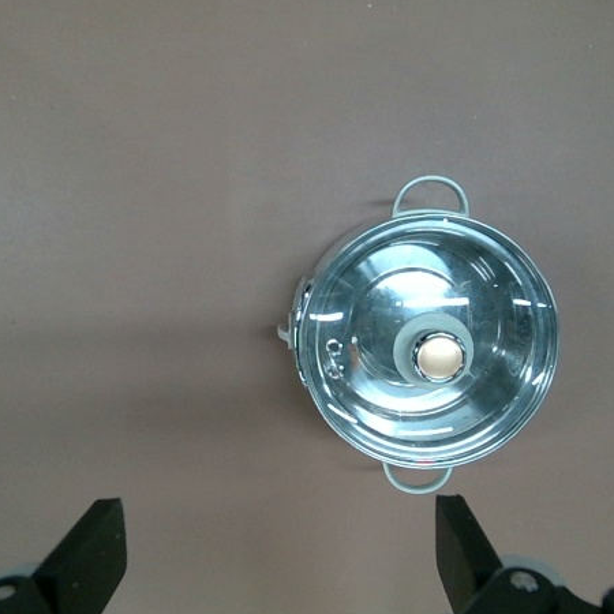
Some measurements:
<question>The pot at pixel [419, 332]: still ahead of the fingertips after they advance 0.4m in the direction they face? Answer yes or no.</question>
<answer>No</answer>
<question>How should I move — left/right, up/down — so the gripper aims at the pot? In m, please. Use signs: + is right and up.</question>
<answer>[+0.103, +0.009]</answer>
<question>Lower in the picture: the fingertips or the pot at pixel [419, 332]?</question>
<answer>The fingertips</answer>
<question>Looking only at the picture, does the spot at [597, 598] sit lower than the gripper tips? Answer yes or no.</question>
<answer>Yes</answer>
